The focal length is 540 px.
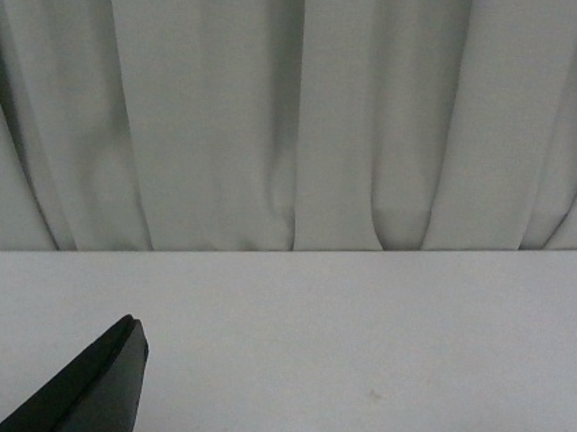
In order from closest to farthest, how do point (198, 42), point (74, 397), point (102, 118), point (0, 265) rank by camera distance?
1. point (74, 397)
2. point (198, 42)
3. point (102, 118)
4. point (0, 265)

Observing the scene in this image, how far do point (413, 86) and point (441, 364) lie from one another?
22.2cm

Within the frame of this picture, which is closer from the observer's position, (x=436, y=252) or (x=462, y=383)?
(x=462, y=383)

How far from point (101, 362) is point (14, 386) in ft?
1.28

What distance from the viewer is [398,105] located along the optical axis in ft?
1.45

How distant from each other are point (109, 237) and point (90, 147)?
0.342 feet

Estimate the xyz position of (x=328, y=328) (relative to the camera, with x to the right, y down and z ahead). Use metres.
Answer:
(0.034, 0.094, 0.460)

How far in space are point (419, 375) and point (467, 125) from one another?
201 millimetres

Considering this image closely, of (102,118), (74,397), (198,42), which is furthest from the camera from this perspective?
(102,118)

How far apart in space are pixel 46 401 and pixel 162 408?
0.34 metres

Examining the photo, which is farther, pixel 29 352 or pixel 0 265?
pixel 0 265

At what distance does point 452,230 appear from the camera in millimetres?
518

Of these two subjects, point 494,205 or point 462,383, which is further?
point 494,205

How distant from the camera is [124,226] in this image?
53.0 cm

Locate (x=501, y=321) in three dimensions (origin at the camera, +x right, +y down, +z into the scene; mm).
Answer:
(182, 90, 462)

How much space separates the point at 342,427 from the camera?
38.0cm

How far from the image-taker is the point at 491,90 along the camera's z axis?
413 millimetres

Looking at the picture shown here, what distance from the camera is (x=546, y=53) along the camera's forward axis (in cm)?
39.3

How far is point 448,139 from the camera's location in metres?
0.45

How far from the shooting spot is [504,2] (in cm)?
37.3

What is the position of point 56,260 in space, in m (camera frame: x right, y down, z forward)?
(-0.229, 0.044, 0.539)

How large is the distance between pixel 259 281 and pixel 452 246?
194 millimetres

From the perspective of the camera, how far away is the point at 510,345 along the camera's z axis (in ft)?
1.44
